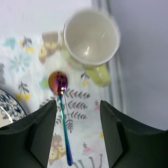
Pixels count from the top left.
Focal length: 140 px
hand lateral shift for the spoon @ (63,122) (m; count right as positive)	-0.030
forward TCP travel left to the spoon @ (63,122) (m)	0.048
